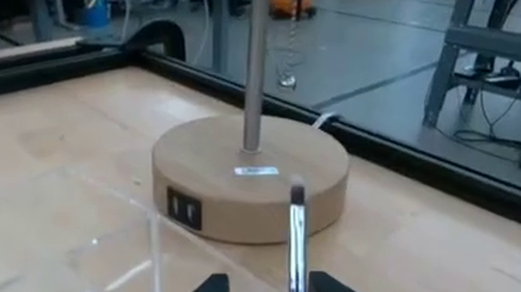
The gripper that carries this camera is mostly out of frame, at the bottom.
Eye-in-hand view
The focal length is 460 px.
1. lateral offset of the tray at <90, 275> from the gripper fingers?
left 0.09 m
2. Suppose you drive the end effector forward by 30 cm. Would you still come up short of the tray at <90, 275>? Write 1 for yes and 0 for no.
0
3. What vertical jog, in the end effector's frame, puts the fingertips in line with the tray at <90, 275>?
down 0.07 m
